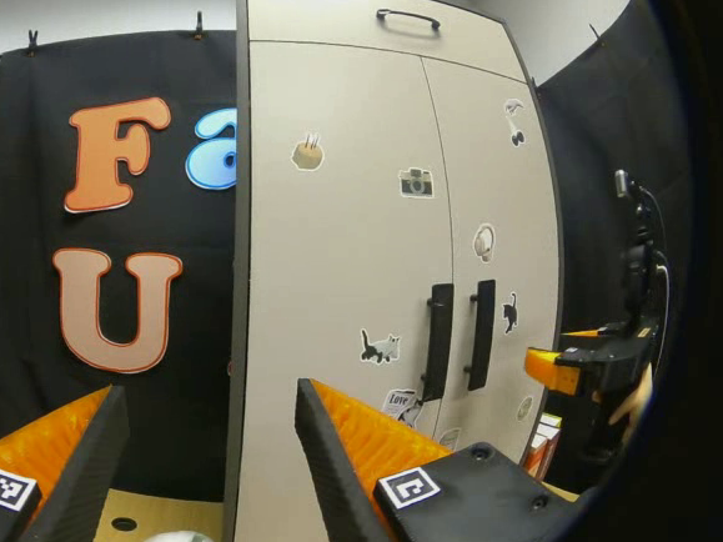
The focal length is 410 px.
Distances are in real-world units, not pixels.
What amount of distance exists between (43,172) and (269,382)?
34.13 inches

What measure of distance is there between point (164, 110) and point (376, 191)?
71.1cm

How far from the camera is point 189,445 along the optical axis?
0.81 metres

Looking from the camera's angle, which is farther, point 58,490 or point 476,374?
point 476,374

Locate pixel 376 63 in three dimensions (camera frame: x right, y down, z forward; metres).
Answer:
(0.043, -0.306, 0.473)

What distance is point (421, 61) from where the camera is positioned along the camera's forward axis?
19.45 inches

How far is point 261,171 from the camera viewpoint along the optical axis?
1.378 ft

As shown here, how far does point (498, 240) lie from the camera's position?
19.47 inches

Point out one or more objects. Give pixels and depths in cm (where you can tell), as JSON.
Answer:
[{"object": "cabinet", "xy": [359, 259], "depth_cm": 44.0}, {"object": "small box", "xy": [542, 445]}]

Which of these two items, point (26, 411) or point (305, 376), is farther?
point (26, 411)

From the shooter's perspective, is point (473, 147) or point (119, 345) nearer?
point (473, 147)

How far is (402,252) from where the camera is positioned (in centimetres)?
45.3

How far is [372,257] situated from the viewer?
1.457 ft

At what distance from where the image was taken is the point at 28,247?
72.3 cm

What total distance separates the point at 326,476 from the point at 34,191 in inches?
41.08

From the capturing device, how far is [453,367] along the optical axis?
1.516ft

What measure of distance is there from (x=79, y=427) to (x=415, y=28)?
0.64 metres

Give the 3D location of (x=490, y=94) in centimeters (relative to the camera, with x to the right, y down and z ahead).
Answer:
(21.5, -27.3, 52.2)
